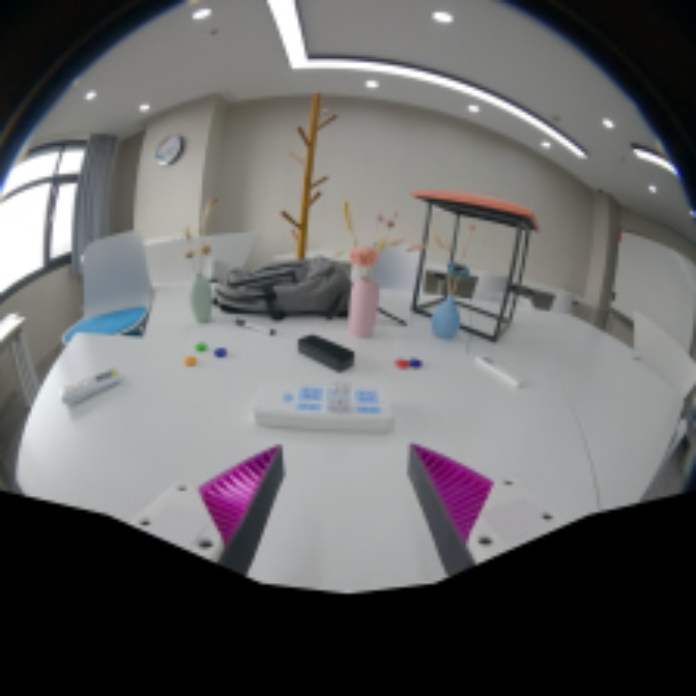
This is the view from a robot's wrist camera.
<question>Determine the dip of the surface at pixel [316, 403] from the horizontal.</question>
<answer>2°</answer>
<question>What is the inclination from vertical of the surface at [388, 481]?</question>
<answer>90°</answer>
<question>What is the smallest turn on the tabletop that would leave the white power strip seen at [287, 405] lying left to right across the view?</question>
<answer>2°</answer>
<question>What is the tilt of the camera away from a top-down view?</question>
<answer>65°</answer>
